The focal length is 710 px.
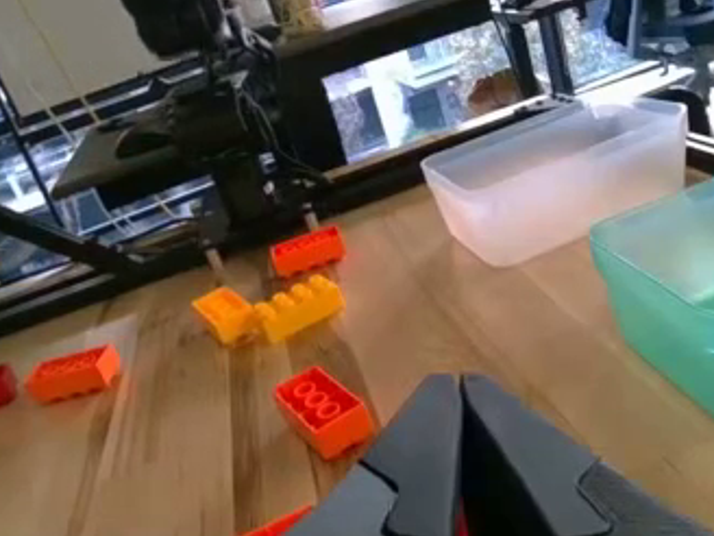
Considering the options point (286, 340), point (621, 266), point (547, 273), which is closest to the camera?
point (621, 266)

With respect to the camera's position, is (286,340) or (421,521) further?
(286,340)

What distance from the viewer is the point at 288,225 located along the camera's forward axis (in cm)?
75.3

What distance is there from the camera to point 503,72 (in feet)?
11.214

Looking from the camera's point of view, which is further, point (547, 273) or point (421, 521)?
point (547, 273)

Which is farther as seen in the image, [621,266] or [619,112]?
[619,112]

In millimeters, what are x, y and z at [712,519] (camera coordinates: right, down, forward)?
(142, 100, 271)

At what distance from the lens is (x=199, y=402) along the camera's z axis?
1.605ft

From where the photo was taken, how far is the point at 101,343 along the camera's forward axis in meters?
0.644

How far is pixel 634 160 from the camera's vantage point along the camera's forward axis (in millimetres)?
514

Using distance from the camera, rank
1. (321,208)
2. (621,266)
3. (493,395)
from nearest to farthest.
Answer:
(493,395) < (621,266) < (321,208)

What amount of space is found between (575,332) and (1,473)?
391mm

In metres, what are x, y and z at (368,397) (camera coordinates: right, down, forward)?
(0.008, 0.079, 0.428)

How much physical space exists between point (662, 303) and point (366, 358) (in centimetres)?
20.9

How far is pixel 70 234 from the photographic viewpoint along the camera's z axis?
72.4 centimetres

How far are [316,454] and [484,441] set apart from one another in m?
0.324

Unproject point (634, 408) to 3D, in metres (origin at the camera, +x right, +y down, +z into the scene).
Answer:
(0.139, 0.070, 0.344)

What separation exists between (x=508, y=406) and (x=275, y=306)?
0.451 meters

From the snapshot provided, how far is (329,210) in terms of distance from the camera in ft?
2.504

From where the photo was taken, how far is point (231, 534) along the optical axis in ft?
1.167

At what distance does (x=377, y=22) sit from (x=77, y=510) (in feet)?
2.873

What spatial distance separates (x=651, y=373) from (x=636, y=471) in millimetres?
73

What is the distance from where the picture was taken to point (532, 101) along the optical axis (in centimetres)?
87.1
